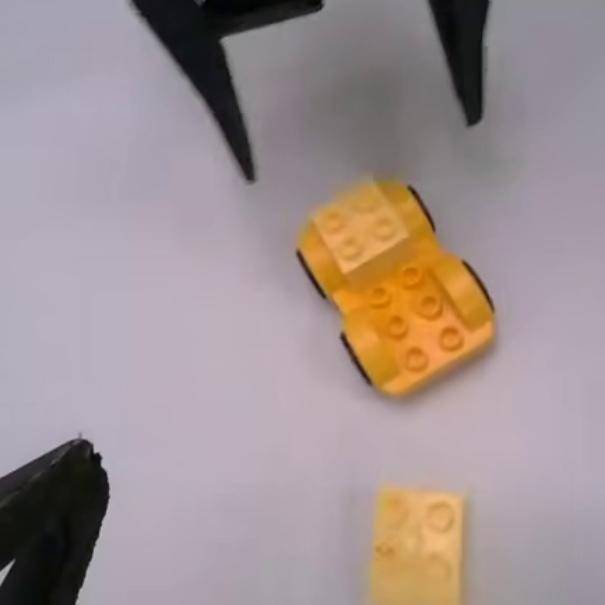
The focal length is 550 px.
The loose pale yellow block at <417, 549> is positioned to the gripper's right.
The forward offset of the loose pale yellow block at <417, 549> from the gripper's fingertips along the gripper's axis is 5.9 cm.
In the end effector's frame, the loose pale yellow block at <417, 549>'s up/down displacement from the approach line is 9.8 cm down.
